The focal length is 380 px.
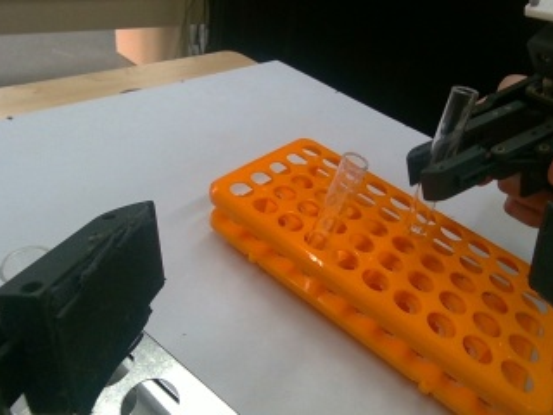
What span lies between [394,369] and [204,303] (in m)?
0.131

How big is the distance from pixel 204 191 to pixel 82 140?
0.131m

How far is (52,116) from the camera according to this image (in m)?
0.388

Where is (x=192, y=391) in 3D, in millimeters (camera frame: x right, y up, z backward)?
(-30, -67, -138)

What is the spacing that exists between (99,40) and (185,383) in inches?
101.34

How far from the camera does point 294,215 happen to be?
0.263 metres

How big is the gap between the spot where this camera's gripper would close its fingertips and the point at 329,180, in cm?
19.4

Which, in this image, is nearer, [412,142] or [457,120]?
[457,120]

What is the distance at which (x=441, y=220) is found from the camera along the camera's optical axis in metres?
0.287

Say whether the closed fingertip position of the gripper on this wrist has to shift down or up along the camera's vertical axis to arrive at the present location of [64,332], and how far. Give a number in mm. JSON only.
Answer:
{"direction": "down", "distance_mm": 18}

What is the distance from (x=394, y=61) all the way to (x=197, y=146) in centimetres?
91.5

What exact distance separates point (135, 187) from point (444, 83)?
0.970 metres

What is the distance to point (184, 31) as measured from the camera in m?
1.736

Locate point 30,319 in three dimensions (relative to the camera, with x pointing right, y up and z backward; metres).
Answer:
(-0.037, -0.017, -0.059)

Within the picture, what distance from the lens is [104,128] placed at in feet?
1.274

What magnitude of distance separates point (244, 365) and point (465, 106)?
196mm

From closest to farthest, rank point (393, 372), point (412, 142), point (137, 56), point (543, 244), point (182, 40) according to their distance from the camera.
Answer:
point (543, 244) < point (393, 372) < point (412, 142) < point (182, 40) < point (137, 56)

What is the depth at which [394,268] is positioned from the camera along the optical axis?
24.7 centimetres

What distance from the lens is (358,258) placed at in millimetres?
239

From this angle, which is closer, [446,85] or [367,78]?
[446,85]

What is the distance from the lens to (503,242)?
350mm

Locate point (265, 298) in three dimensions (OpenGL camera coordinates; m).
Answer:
(-0.007, -0.063, -0.263)

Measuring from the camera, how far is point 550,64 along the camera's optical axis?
213mm

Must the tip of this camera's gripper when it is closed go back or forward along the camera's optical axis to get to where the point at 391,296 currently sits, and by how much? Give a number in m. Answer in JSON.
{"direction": "forward", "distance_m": 0.109}

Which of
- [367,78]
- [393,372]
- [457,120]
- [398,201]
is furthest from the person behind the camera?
[367,78]

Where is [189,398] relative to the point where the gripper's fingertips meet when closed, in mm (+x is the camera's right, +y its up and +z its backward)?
(-50, -66, -26)

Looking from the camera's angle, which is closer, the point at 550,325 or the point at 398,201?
the point at 550,325
